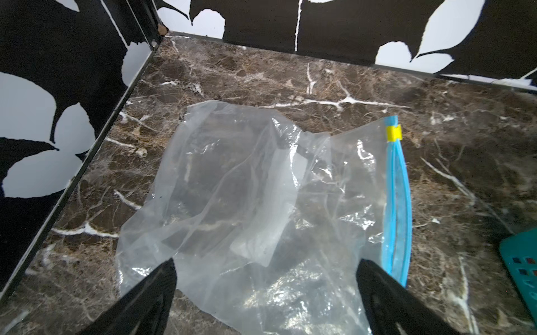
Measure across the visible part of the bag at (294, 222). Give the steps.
True span: about 29.9 cm
Edge pixels: (139, 209), (411, 233)
Span in pixels = sqrt((411 - 139)^2 + (233 - 209)^2) = 273 px
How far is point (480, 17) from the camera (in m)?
0.296
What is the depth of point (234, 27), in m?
0.371
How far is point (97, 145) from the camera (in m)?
0.310
